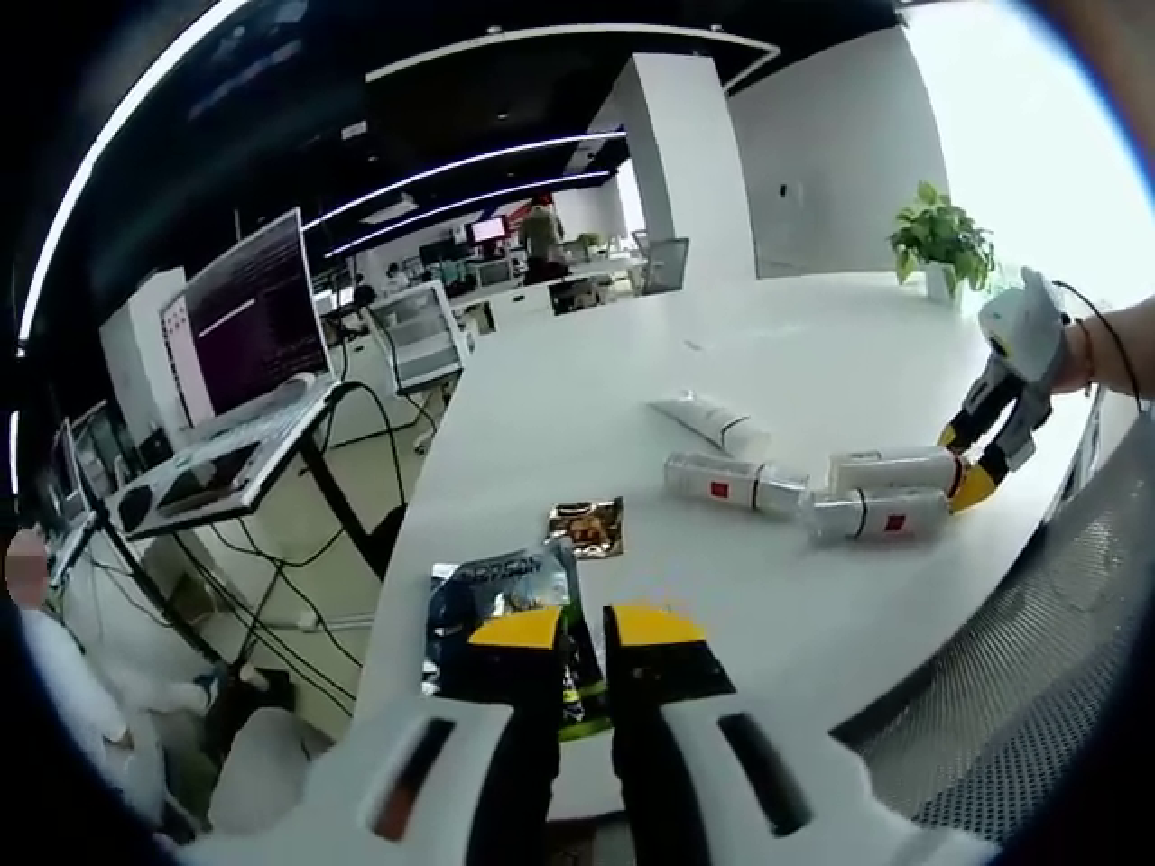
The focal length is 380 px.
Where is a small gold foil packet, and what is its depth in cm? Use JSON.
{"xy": [591, 524], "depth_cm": 30.7}
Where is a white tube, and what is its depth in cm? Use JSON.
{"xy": [728, 428], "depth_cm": 34.5}
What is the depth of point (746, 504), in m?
0.280
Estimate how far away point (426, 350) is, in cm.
187.3
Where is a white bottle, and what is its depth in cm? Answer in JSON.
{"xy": [856, 515], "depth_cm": 21.8}
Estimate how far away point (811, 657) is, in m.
0.162
